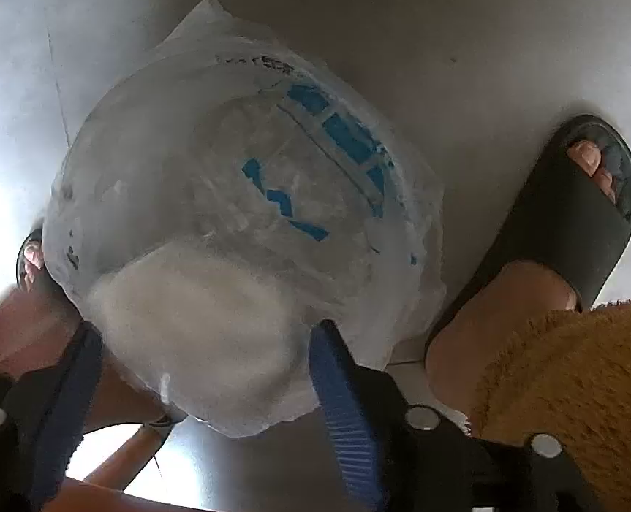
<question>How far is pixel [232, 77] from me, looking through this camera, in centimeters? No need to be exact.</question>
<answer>30 cm</answer>
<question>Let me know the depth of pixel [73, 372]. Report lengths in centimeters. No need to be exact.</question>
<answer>8 cm</answer>
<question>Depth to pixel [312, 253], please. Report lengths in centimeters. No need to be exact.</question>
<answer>38 cm</answer>
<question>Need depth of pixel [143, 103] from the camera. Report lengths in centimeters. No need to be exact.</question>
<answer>29 cm</answer>
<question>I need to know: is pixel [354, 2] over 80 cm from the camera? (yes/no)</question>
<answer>No</answer>
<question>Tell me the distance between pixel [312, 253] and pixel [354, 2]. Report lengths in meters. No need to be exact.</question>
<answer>0.22 m</answer>
